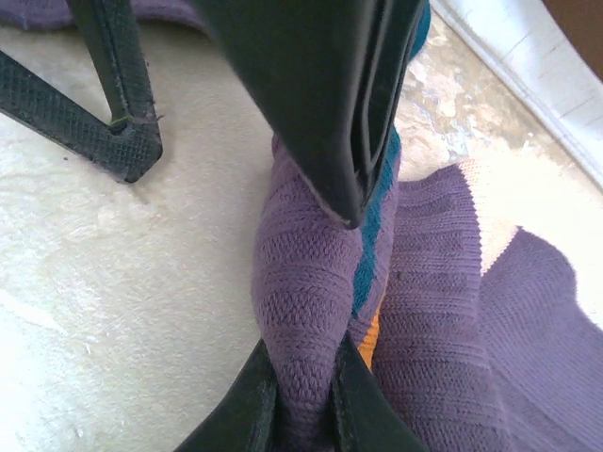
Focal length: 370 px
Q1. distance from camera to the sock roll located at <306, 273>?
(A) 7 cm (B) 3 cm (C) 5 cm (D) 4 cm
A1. (A) 7 cm

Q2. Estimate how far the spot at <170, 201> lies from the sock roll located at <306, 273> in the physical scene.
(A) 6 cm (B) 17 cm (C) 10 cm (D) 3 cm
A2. (A) 6 cm

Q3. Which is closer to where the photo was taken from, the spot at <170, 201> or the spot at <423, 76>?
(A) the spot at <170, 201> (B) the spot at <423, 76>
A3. (A) the spot at <170, 201>

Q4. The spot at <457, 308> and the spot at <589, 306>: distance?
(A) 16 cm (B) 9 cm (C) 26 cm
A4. (B) 9 cm

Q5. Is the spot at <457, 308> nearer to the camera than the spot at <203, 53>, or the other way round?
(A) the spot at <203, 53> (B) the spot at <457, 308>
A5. (B) the spot at <457, 308>

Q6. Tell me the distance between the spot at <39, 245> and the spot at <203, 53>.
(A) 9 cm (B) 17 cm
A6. (A) 9 cm

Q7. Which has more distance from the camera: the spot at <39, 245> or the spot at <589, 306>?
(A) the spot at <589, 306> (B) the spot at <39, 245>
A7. (A) the spot at <589, 306>

